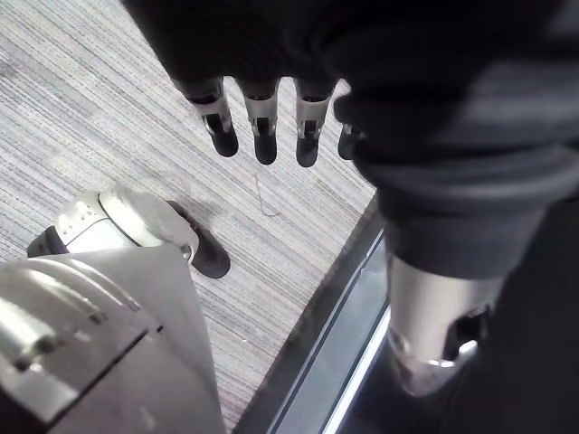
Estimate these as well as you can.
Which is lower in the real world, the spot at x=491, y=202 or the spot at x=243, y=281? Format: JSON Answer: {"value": "spot at x=243, y=281"}
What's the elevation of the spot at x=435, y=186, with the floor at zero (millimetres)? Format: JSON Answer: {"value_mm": 554}
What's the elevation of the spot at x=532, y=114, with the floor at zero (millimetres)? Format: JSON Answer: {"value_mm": 571}
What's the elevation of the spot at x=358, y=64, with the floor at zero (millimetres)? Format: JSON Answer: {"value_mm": 554}
